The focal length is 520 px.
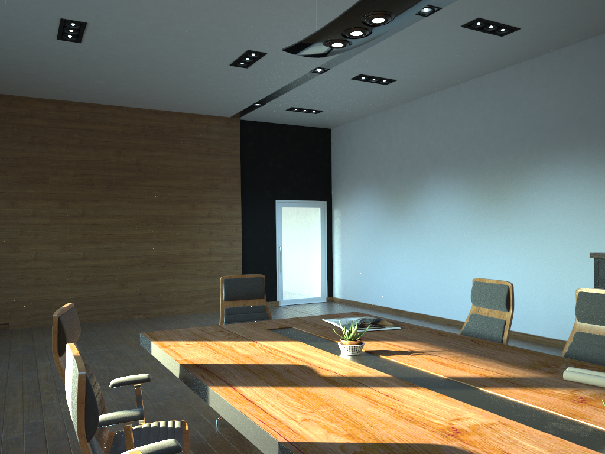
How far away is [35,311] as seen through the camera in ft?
27.9

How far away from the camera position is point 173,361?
2796 mm

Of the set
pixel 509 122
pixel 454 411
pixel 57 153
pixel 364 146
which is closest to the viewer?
pixel 454 411

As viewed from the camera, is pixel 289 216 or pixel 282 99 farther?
pixel 289 216

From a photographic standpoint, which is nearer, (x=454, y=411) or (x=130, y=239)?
(x=454, y=411)

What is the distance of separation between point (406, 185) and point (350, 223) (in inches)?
73.7

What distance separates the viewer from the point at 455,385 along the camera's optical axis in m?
2.27

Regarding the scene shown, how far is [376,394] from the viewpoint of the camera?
215cm

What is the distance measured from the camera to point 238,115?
390 inches

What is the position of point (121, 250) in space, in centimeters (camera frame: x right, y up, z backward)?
(-316, 1, -913)

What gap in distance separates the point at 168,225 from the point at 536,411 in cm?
832

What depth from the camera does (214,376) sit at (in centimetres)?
244

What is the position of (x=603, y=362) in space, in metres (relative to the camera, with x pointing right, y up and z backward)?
(1.67, -0.62, -2.91)

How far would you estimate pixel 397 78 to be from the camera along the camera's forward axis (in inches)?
301

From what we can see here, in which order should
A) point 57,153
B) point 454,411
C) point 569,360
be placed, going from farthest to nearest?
point 57,153
point 569,360
point 454,411

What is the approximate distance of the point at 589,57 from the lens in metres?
6.15

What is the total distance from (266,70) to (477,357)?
5.57m

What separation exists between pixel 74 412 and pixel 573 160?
21.3ft

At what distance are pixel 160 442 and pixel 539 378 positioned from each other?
1649 mm

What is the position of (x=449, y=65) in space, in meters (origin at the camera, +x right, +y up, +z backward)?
(1.98, 2.51, -7.06)

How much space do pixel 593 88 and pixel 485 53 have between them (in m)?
1.33

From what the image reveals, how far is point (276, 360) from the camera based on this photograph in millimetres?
2740

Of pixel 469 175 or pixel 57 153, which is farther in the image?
pixel 57 153
